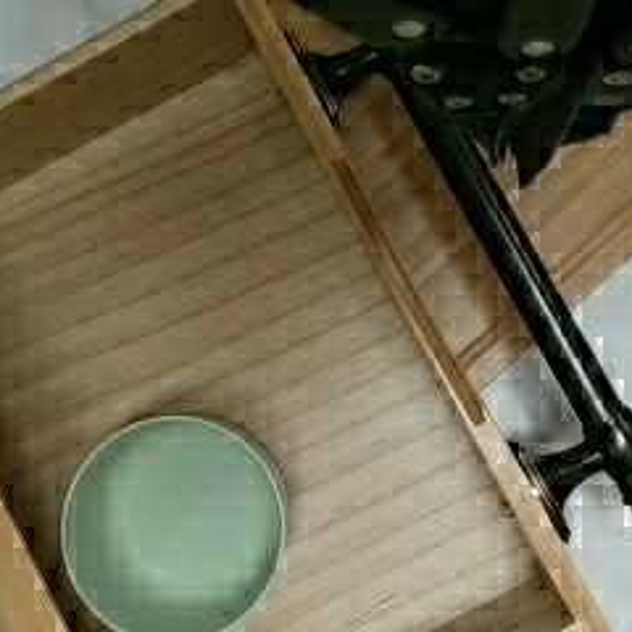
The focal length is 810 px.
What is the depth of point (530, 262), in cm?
39.8
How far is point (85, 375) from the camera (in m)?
0.460
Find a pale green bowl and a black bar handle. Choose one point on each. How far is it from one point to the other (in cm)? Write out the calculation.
Pale green bowl: at (175, 522), depth ≈ 45.1 cm
Black bar handle: at (533, 288), depth ≈ 39.7 cm
Gap across the image ≈ 22.7 cm
Depth gap = 45.1 − 39.7 = 5.4 cm
Distance = √(gap across the image² + depth gap²) = √(22.7² + 5.4²) = 23.3 cm
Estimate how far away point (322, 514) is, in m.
0.453
